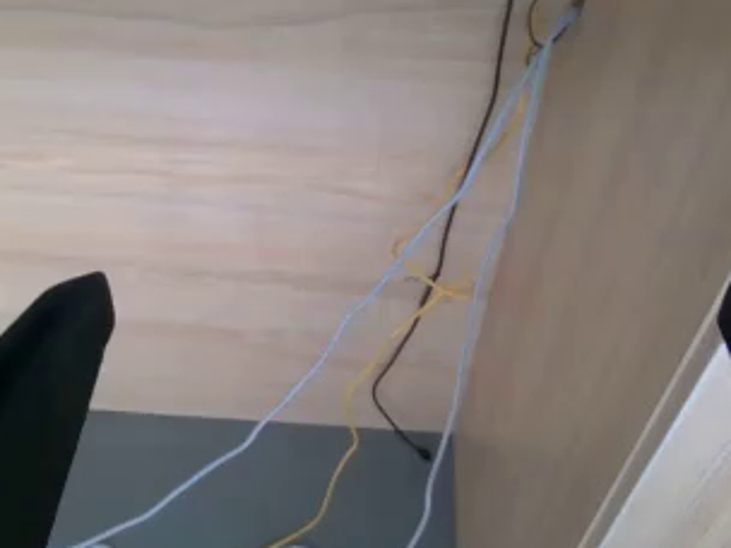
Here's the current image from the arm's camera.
**The point at (183,97) is how far from the camera?**
around 35.4 inches

**Out of the point at (66,200) and the point at (176,472), which one is the farther away?**
the point at (176,472)

**How far does the camera sit from the point at (539,13)?**
around 31.0 inches

